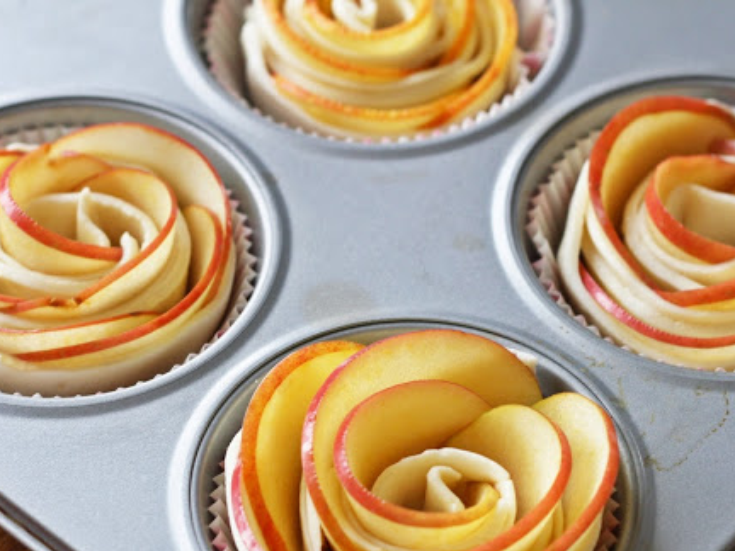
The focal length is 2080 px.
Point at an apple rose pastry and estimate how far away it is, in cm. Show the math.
Pixel: (417, 494)
Edge pixels: (230, 494), (611, 490)
Size in pixels = √((611 − 230)² + (494 − 490)²) = 381 px
Actual size ≈ 6.1 cm
Distance from the camera = focal length × actual size ÷ size in pixels = 2080 × 6.1 ÷ 381 = 33.3 cm
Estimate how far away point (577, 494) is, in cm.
33.3
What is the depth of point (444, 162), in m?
0.389
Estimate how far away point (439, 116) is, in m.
0.401
